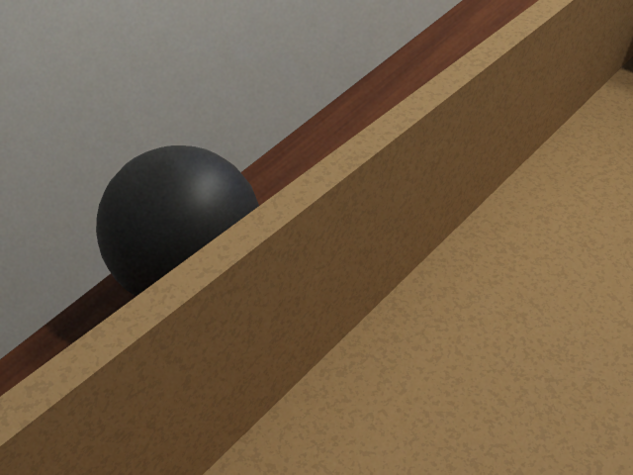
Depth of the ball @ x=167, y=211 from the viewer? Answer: 230 millimeters
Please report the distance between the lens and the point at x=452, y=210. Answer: 283 millimeters
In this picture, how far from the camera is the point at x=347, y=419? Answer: 232 millimeters
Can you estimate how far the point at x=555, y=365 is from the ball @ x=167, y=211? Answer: 137 millimeters
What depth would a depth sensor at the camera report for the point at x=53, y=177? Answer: 637 millimeters
